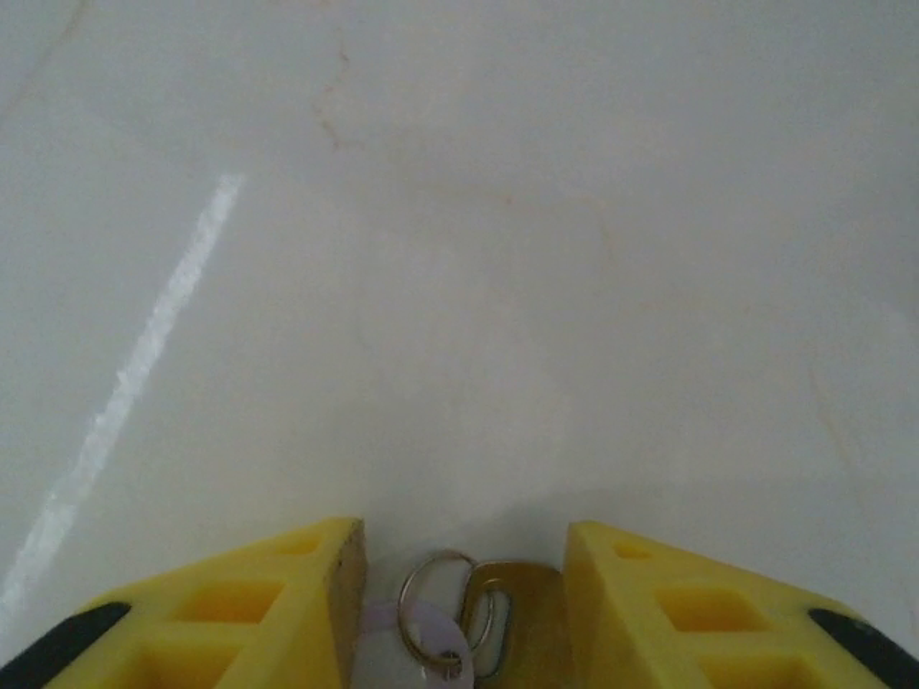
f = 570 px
1. State the distance between the gripper fingertips and the pale lilac plastic tag near [438, 632]. Reply in plain English.
Distance from the fingertips to the pale lilac plastic tag near [438, 632]: 0.015 m.
